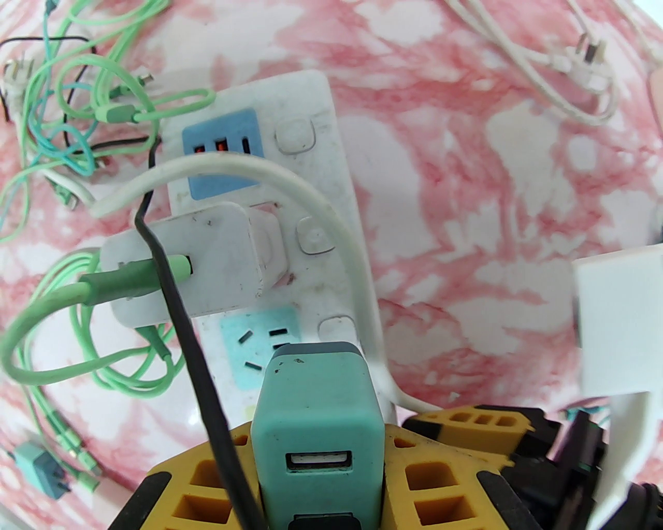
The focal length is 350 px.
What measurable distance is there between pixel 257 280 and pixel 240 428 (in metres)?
0.040

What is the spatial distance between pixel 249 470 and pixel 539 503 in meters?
0.088

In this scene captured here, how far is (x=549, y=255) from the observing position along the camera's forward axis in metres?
0.167

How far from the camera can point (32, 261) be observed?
172mm

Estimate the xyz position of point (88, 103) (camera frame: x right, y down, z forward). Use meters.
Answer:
(-0.147, -0.103, 0.162)

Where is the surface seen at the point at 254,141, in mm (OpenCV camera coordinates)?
(-27, -51, 136)

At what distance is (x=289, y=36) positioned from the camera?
0.159 meters

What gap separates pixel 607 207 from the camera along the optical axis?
0.536ft

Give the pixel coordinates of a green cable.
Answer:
(45, 310)

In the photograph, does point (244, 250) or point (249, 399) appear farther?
point (249, 399)

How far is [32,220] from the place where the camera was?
0.170 meters

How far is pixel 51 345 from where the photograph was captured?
0.581ft

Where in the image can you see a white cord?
(290, 191)

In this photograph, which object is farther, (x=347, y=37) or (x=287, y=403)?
(x=347, y=37)

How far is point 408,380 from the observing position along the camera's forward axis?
6.86 inches

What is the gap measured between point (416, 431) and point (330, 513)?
101 millimetres

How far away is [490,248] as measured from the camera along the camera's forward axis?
0.550ft

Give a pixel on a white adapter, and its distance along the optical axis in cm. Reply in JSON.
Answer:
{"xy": [207, 264], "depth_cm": 9.0}

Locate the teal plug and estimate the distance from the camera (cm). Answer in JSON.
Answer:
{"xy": [316, 393], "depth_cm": 6.8}

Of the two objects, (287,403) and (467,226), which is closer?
(287,403)

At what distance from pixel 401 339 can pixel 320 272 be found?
2.48 inches
